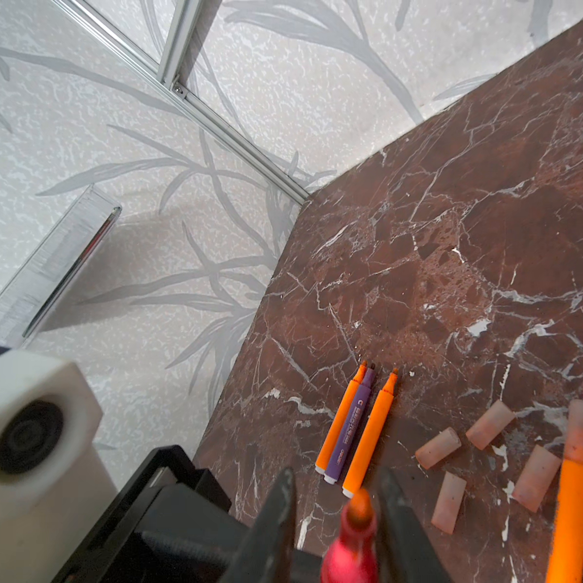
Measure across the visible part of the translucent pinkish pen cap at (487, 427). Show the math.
Actual span: about 3.6 cm
Opposite edges: (472, 443), (507, 407)
Span in the image = sqrt((507 - 472)^2 + (443 - 407)^2) = 50 px
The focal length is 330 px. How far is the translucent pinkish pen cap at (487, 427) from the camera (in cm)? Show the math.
Depth = focal length * actual span / span in the image = 330 * 3.6 / 50 = 23.8 cm
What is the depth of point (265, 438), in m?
0.484
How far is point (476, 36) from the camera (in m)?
0.467
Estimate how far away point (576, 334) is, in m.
0.237
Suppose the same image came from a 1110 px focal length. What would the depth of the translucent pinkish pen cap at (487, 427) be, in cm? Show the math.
Depth = focal length * actual span / span in the image = 1110 * 3.6 / 50 = 79.9 cm
